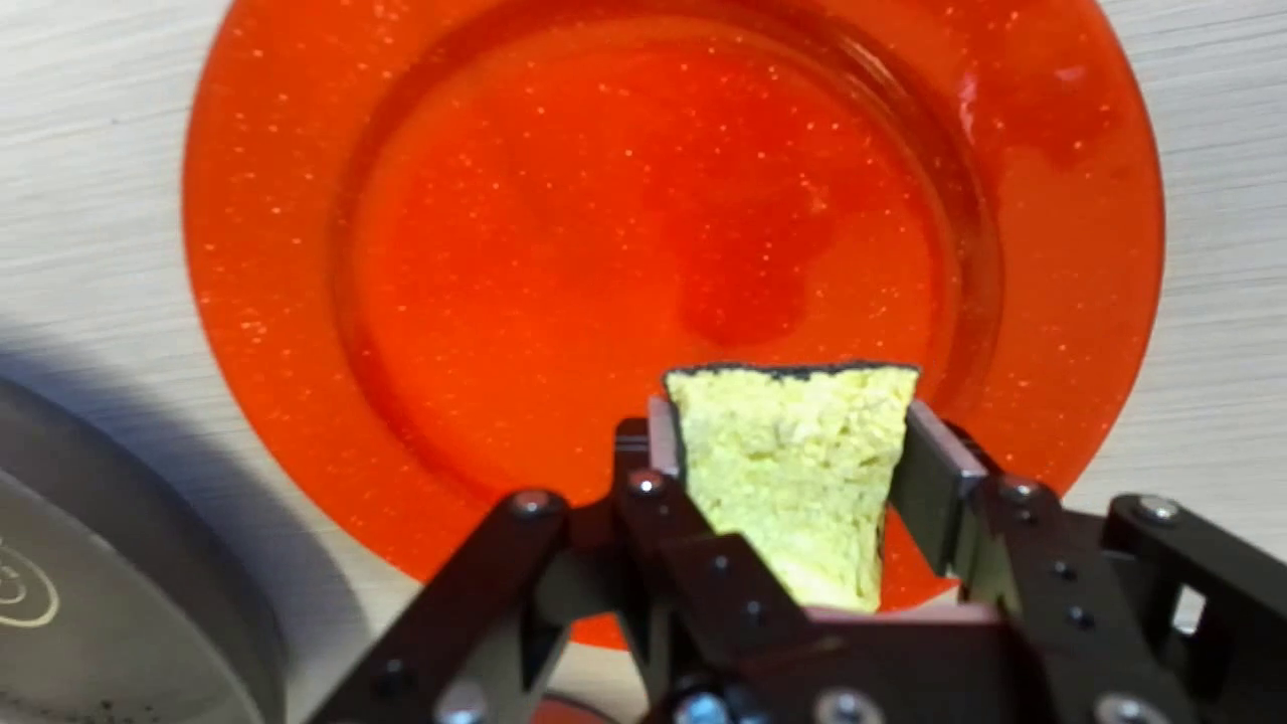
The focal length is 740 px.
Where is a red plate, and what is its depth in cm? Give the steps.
Location: (538, 199)
Edges: (194, 289), (1158, 289)
Size in pixels = 1158 - 194 = 964 px
Actual size ~ 27.0 cm
Distance from the camera = focal length * actual size / size in pixels = 740 * 27.0 / 964 = 20.7 cm
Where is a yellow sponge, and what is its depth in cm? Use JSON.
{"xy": [792, 430], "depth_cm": 15.2}
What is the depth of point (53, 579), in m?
0.319
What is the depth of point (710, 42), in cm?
18.0
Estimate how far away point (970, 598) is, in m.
0.127
